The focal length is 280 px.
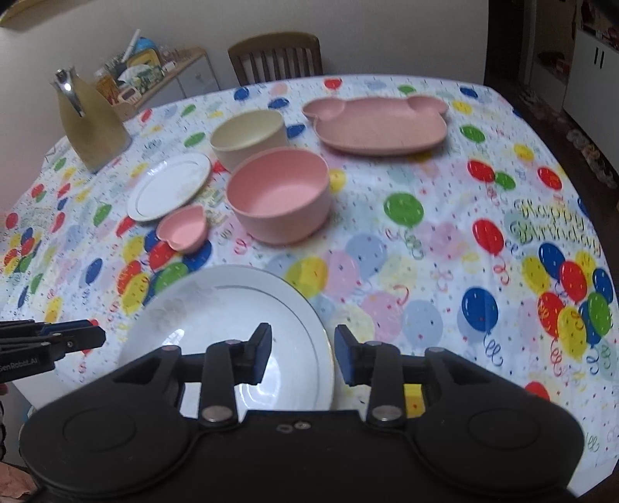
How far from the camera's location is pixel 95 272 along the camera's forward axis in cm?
35.0

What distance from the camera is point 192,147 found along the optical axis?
0.479 metres

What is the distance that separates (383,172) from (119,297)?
375 mm

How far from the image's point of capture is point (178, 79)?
889 mm

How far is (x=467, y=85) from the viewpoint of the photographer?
475mm

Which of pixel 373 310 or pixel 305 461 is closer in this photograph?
pixel 305 461

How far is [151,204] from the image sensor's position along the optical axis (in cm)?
40.3

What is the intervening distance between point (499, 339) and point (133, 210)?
1.676 feet

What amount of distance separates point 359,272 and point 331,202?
0.099 meters

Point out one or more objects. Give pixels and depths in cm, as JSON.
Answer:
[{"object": "jug", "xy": [91, 123], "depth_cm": 45.9}, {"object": "big plate", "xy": [217, 317], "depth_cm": 26.9}, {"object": "pink bowl", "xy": [279, 193], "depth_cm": 34.9}]

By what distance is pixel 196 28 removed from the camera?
2.992ft

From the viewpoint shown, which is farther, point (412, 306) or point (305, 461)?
point (412, 306)

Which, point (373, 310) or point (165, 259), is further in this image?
point (165, 259)

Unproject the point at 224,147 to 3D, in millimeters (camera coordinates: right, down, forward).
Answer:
(-120, -177, 405)

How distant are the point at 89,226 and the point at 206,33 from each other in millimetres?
1112

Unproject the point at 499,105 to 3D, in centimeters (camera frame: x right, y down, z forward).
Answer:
(40.0, -32.2, 41.9)

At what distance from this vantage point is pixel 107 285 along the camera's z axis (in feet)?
1.086

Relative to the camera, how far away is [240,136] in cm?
42.1
